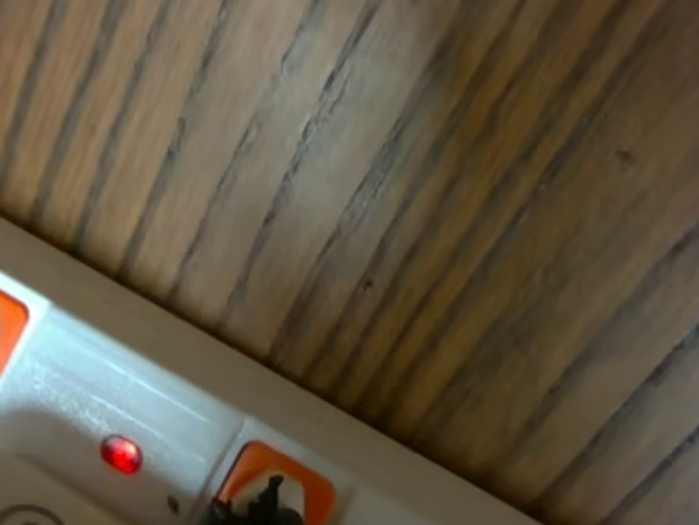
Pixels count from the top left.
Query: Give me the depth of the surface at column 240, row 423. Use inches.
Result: 3.9
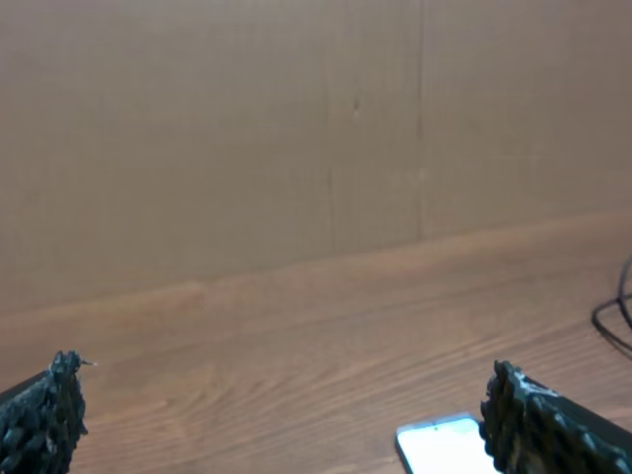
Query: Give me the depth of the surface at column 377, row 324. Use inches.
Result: 21.4
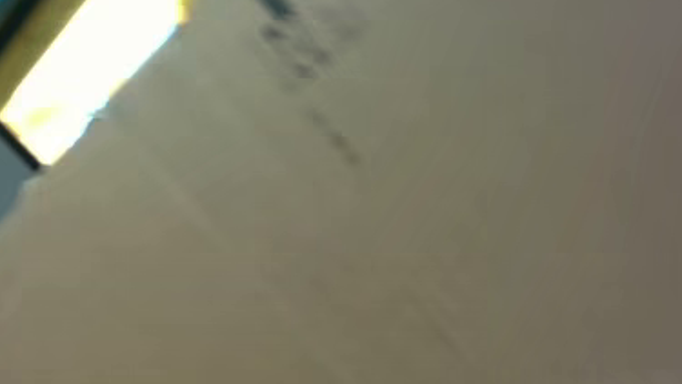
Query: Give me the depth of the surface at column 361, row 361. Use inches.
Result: 28.9
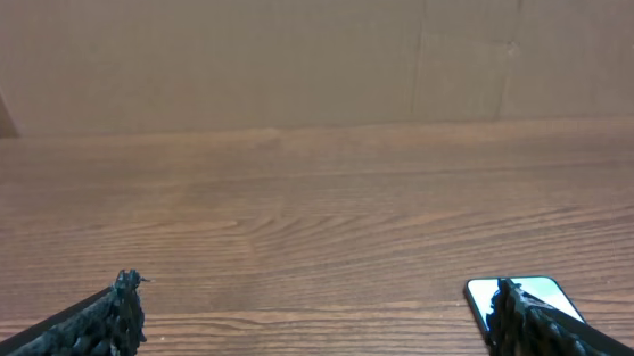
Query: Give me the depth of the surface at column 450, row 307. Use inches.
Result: 11.7
